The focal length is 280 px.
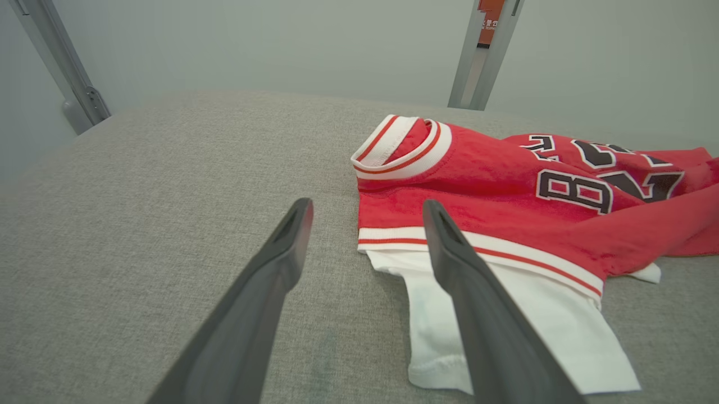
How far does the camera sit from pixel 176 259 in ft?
0.603

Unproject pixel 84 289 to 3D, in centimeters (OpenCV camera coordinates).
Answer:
(-17.5, 6.2, 16.6)

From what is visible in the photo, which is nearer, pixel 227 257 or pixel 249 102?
pixel 227 257

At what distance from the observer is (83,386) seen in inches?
5.20

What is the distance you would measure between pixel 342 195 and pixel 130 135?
0.871 feet

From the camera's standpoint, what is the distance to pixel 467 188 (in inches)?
8.35

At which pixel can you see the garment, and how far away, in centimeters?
(506,191), 21.4 centimeters

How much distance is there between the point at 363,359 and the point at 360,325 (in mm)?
18

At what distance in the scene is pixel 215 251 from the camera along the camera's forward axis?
0.190 metres

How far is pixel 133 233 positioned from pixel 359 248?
0.548 feet

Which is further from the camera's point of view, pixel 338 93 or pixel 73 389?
pixel 338 93

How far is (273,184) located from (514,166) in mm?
197

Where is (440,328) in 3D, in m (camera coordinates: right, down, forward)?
(0.042, 0.070, 0.140)

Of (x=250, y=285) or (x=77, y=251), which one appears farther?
(x=77, y=251)

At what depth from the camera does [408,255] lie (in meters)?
0.184

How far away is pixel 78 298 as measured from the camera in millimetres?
162

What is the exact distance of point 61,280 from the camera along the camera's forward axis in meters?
0.169

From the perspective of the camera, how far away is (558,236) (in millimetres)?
185
